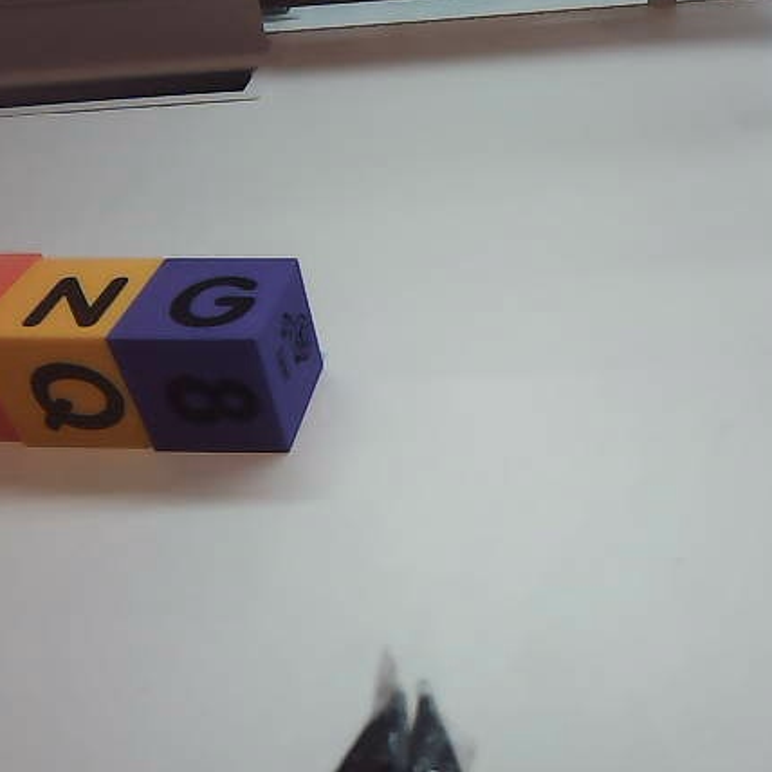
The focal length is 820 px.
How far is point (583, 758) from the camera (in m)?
0.202
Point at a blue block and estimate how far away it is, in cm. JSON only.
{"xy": [215, 345], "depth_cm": 26.6}
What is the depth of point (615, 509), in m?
0.265
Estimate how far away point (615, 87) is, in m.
0.556
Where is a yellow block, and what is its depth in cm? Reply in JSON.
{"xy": [38, 345], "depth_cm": 27.4}
